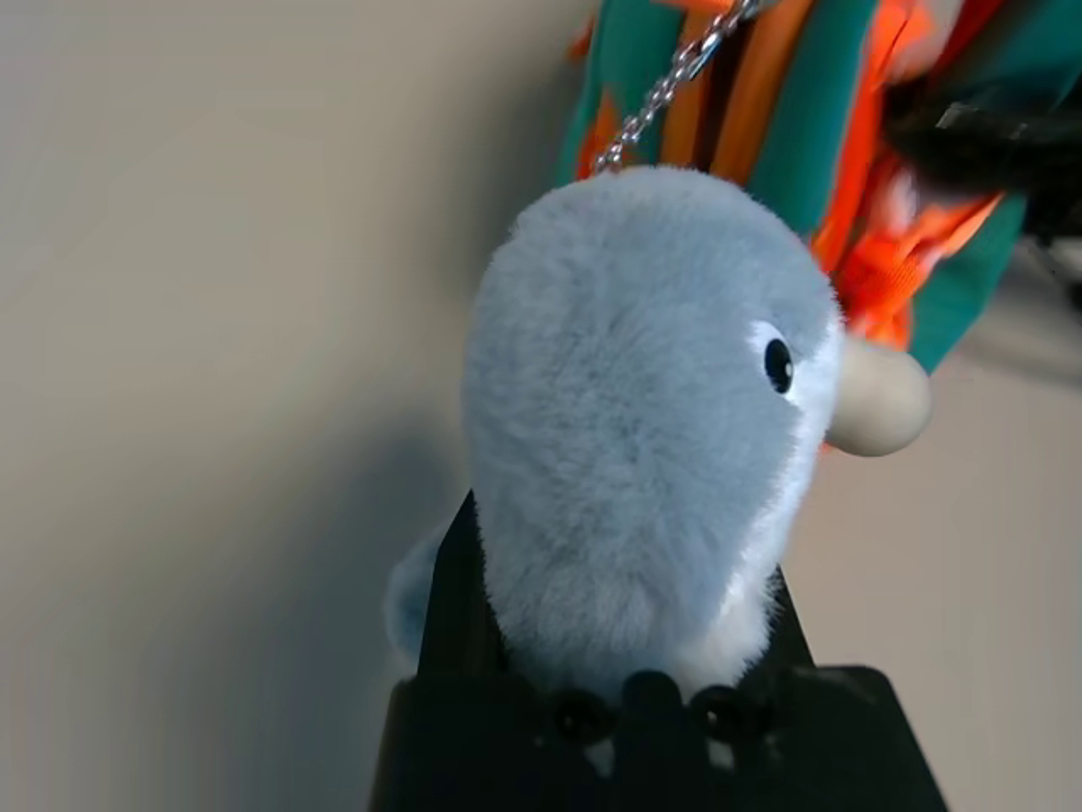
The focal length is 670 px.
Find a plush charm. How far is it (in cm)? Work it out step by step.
Position in the image: (666, 367)
Endpoints: (474, 320), (784, 541)
Size in the image = √((784 − 474)² + (541 − 320)²) = 381 px
True size ≈ 4.2 cm
Depth = focal length × true size ÷ size in the image = 670 × 4.2 ÷ 381 = 7.4 cm
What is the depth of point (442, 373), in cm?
23.2
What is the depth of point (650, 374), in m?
0.069
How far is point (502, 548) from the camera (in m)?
0.073
